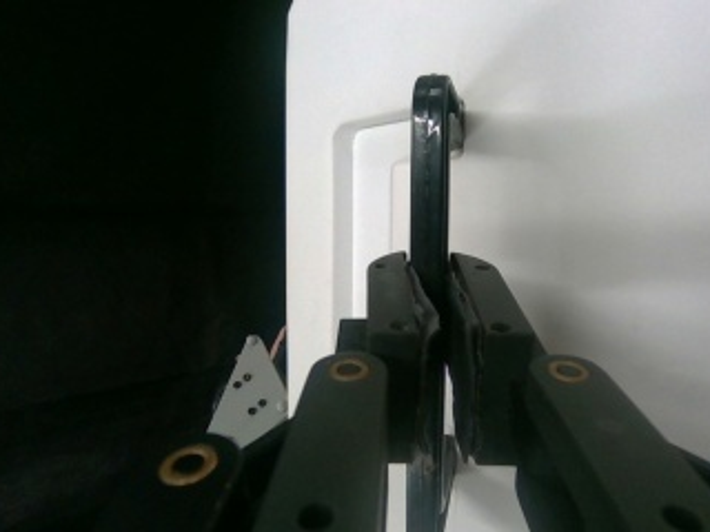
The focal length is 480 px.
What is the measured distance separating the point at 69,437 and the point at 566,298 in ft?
3.442

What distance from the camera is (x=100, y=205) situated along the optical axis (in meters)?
0.967

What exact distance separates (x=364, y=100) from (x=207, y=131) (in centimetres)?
91.9

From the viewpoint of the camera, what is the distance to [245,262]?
1.123 m

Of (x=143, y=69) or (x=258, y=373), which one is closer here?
(x=258, y=373)

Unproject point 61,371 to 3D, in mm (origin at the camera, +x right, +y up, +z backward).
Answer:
(-551, -199, -944)

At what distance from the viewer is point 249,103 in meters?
1.054

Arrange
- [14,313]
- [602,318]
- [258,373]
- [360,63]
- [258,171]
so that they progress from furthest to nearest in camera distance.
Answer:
[258,171] → [14,313] → [258,373] → [360,63] → [602,318]

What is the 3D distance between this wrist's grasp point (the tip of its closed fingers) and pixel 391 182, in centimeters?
12.2

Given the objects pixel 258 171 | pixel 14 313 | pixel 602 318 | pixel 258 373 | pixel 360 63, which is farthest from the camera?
pixel 258 171

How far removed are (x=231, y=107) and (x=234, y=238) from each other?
0.939 ft

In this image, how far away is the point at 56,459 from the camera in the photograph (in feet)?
3.101

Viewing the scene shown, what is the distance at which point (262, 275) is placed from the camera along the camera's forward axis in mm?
1085

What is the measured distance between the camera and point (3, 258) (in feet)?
2.913

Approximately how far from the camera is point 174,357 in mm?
1067

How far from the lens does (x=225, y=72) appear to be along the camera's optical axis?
3.451ft

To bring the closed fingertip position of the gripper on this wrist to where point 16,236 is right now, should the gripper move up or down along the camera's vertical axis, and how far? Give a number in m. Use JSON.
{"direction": "up", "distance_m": 0.060}

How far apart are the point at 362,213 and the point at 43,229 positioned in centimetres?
89.6

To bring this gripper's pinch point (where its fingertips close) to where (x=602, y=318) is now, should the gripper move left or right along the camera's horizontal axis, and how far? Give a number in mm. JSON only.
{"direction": "right", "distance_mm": 71}

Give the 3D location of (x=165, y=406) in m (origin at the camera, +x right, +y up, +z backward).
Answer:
(-0.405, -0.303, -1.063)

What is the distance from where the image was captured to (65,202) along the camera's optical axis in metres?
0.934

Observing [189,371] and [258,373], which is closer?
[258,373]

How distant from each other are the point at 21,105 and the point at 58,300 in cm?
35.2

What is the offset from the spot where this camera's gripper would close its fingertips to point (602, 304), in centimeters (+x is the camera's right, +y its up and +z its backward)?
(7.1, -0.7, -5.2)

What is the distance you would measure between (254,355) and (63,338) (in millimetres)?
815

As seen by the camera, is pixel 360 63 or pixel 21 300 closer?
pixel 360 63

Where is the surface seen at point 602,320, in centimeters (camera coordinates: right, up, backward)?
(8.7, -1.9, -16.4)
